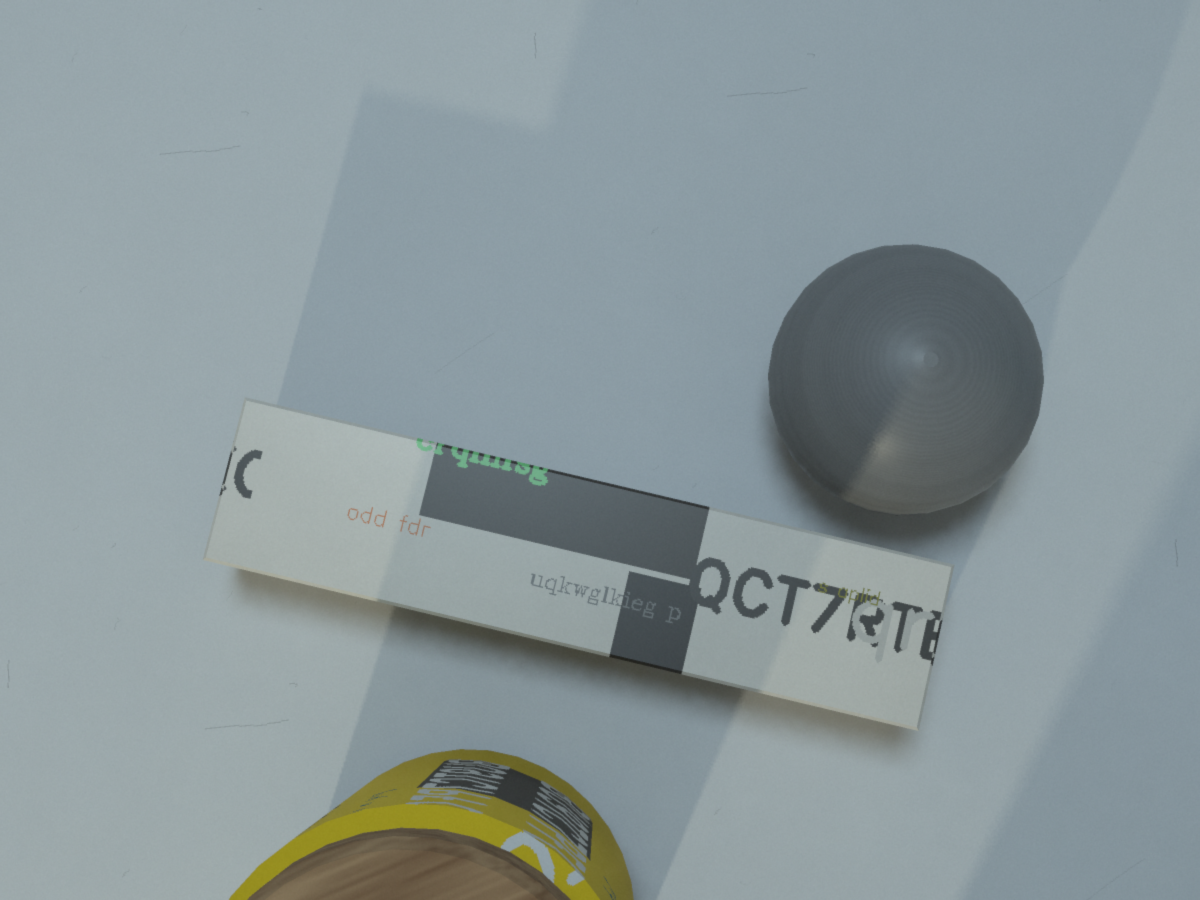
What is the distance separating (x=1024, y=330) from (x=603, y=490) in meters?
0.107

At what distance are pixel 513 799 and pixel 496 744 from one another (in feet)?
0.288

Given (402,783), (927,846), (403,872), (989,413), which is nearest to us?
(403,872)

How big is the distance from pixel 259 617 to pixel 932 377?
0.612 ft

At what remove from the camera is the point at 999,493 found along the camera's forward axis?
433 millimetres

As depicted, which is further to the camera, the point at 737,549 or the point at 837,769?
the point at 837,769

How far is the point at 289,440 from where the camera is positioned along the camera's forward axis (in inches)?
15.68

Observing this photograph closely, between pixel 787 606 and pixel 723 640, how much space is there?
18 mm

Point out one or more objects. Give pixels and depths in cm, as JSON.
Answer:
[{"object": "box", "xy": [580, 563], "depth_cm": 39.5}]

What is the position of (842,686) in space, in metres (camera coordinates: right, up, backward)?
(0.058, -0.057, -0.392)

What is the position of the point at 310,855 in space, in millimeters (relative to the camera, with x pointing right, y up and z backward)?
(-52, -72, -290)

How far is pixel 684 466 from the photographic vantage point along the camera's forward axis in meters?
0.434

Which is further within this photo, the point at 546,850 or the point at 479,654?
the point at 479,654

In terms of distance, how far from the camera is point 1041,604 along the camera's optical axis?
43.0 cm

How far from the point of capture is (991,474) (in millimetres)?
386

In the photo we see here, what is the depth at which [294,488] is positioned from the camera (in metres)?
0.397

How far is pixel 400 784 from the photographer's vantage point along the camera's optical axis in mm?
345

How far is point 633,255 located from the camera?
0.439 m
